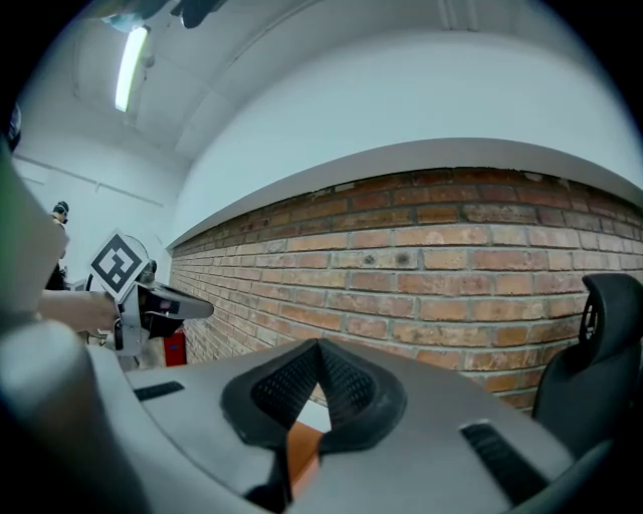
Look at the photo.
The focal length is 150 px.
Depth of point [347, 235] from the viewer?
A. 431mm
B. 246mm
A
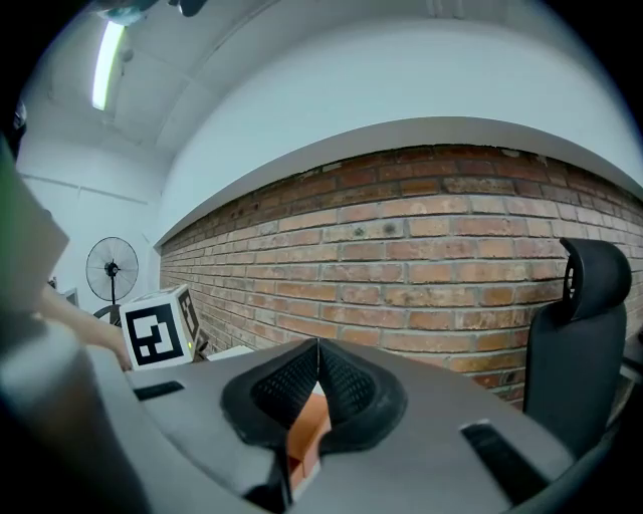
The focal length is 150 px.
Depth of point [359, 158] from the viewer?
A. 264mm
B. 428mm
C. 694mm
B
